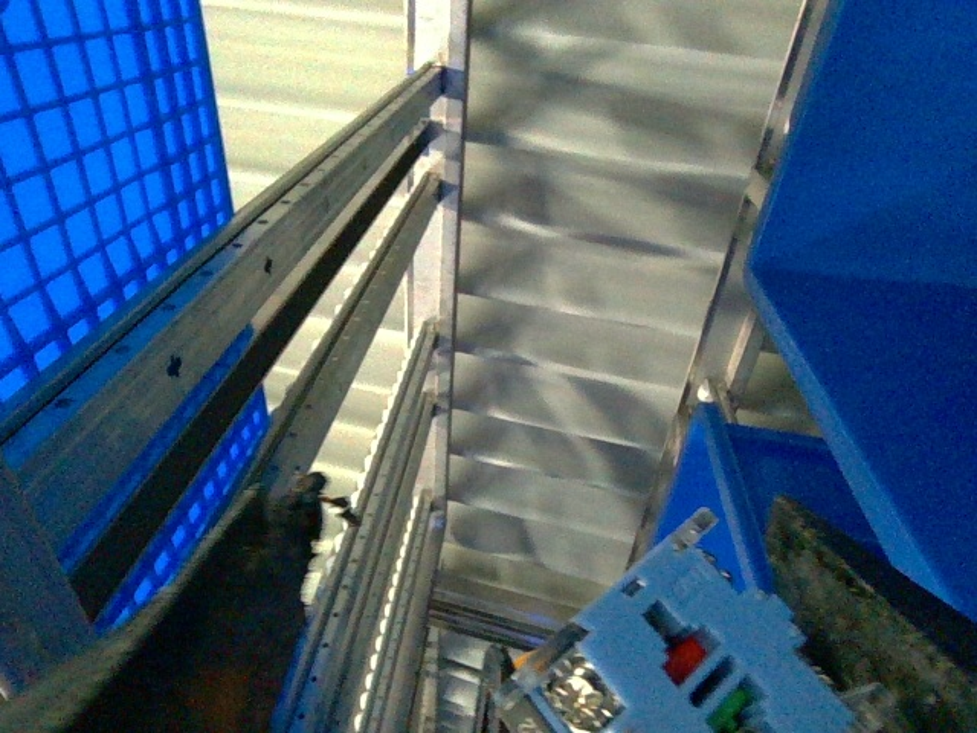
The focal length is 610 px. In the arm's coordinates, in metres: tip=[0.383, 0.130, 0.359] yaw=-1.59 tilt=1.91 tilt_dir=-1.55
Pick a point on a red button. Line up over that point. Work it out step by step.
Red button: pixel (689, 665)
Going straight down, the gripper lands at: (688, 549)
Gap right in the picture: about -0.019 m
Gap up in the picture: about 0.003 m
Picture right, in the arm's axes = (cos(yaw), sin(yaw)) = (cos(-1.59), sin(-1.59)) = (-0.019, -1.000)
Picture up, in the arm's axes = (-sin(yaw), cos(yaw)) = (1.000, -0.019)
Move = gap right * picture right + gap up * picture up = -0.019 * (-0.019, -1.000) + 0.003 * (1.000, -0.019) = (0.003, 0.019) m
Goal = tip + move = (0.383, 0.130) + (0.003, 0.019) = (0.386, 0.149) m
Distance to move = sqrt(0.003^2 + 0.019^2) = 0.019 m
Already lined up (within 0.02 m)? 0.019 < 0.02, so yes
